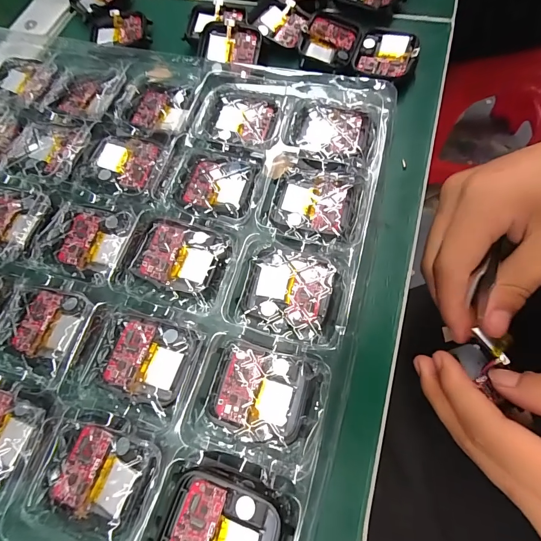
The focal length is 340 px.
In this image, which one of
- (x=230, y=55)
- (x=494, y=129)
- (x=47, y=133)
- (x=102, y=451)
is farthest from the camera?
(x=494, y=129)

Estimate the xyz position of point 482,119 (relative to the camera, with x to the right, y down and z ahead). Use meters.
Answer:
(0.682, -0.486, 1.084)

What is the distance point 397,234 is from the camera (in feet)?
0.600

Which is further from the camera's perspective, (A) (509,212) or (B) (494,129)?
(B) (494,129)

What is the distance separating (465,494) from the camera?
19.4cm

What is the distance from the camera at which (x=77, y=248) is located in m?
0.185

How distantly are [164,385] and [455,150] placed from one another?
122.2cm

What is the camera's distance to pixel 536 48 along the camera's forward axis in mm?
606

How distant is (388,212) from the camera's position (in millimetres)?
187

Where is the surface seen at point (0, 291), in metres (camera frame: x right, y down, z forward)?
(-0.136, 0.011, 0.169)

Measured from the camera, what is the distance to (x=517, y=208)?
16.4cm

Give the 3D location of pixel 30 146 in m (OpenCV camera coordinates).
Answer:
(-0.145, -0.075, 0.203)

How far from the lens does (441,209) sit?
7.72 inches

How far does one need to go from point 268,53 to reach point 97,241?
0.168m

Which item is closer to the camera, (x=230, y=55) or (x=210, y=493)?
(x=210, y=493)

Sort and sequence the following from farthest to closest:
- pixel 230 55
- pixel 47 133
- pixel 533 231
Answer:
pixel 230 55 > pixel 47 133 > pixel 533 231

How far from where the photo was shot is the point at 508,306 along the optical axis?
0.597 ft

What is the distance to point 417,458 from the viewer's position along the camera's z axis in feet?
0.686

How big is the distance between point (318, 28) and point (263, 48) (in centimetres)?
3.9

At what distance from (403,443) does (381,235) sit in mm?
136

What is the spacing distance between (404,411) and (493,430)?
7.7cm

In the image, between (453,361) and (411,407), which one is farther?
(411,407)

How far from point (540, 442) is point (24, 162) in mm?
300
